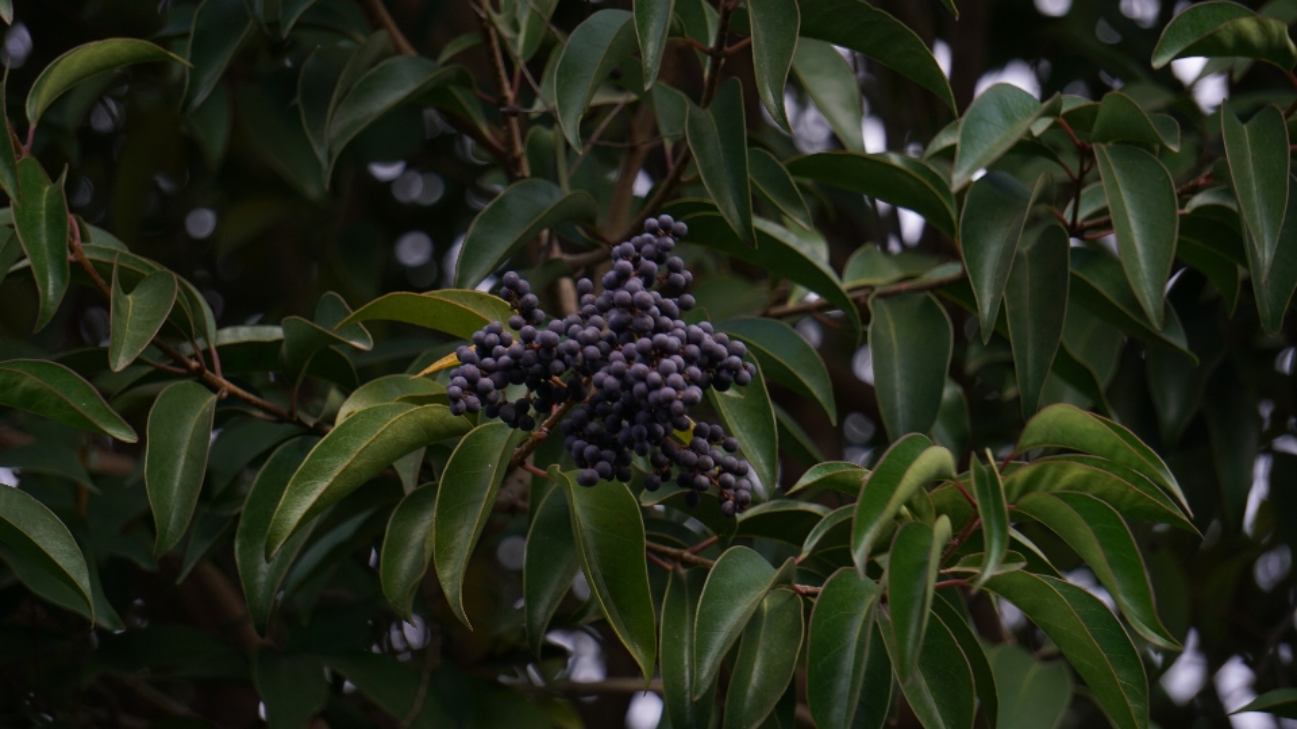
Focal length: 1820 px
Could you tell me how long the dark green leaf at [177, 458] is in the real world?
That's around 65 millimetres.

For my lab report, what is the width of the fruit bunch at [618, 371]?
Something like 99 millimetres.

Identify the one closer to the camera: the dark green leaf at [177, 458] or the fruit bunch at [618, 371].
It looks like the fruit bunch is nearer.

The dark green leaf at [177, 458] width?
Looks like 23 millimetres.

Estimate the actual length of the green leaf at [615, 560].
Maybe 81 millimetres.

